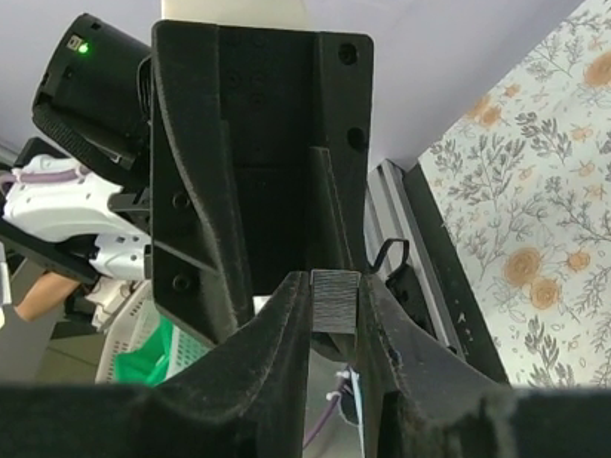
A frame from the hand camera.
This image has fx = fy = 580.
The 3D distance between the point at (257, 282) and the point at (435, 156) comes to 54.0 centimeters.
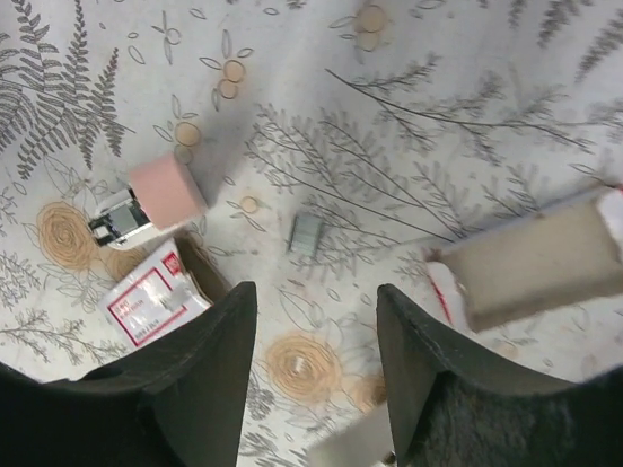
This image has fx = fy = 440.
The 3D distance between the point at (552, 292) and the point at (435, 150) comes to 7.6 centimeters.
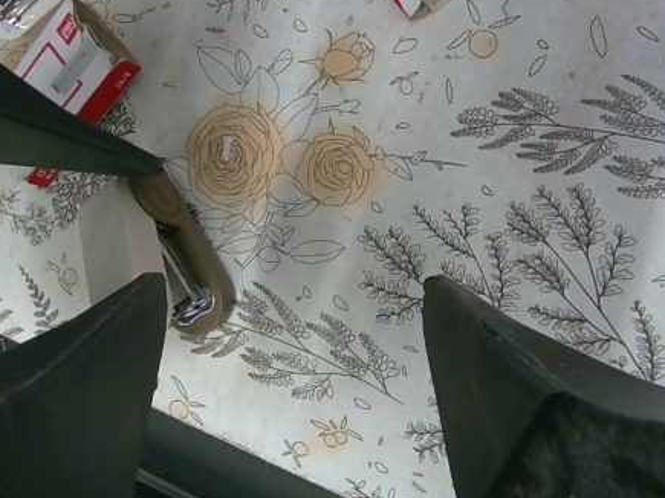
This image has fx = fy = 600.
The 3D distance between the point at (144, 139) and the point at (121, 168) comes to 4.0 centimeters.
